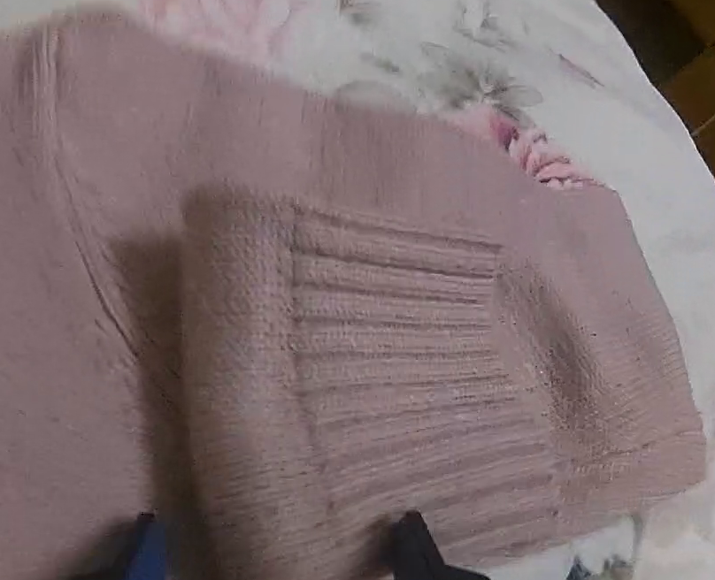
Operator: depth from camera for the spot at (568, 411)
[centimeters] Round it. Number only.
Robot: 16
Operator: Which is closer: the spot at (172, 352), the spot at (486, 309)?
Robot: spot at (172, 352)
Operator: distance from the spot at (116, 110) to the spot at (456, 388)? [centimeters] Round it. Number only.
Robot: 12
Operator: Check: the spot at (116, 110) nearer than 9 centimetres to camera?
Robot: no
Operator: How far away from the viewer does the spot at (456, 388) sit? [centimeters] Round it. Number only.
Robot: 14
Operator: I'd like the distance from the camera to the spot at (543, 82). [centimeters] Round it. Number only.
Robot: 30
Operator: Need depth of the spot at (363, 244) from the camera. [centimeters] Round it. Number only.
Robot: 13
